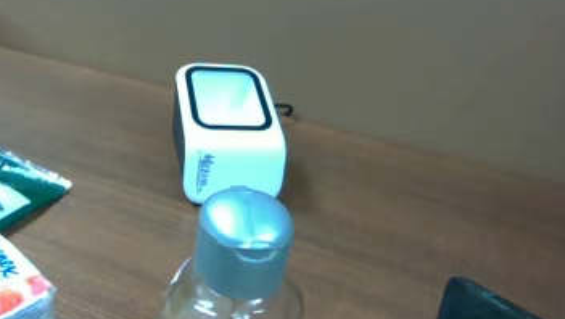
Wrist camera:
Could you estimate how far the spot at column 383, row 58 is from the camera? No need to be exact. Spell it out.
Twenty-four inches.
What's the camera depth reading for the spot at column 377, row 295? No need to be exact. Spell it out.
Sixteen inches.
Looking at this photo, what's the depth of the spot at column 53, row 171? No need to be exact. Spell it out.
Eighteen inches.
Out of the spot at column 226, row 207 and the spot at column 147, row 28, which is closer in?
The spot at column 226, row 207.
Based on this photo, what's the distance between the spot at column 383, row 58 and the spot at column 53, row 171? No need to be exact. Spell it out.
Fifteen inches.
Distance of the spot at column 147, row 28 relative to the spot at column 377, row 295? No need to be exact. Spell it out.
Seventeen inches.
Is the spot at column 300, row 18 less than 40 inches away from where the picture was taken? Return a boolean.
True
